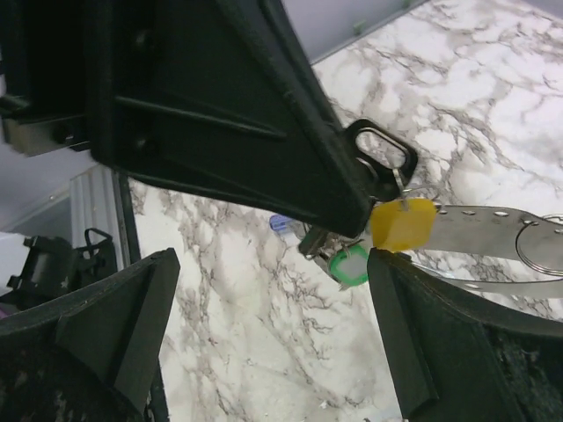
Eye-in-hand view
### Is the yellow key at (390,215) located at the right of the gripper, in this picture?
Yes

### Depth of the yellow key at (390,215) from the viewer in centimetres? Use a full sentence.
The yellow key at (390,215) sits 11.3 cm from the camera.

